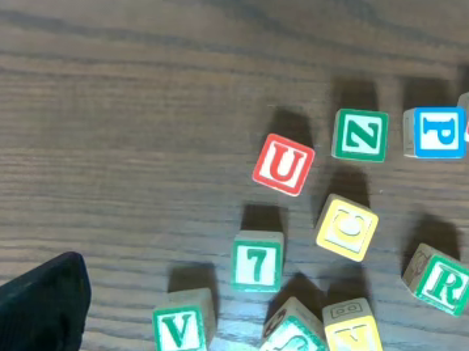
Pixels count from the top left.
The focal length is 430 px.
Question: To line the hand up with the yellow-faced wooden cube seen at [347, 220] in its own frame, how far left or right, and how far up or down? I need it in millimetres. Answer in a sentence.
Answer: The sideways and vertical offset from the gripper's axis to the yellow-faced wooden cube seen at [347, 220] is 34 mm to the right and 89 mm down.

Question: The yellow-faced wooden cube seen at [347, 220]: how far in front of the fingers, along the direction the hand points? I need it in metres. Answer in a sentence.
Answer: Along the gripper's pointing direction, the yellow-faced wooden cube seen at [347, 220] lies ahead of the fingertips by 0.133 m.

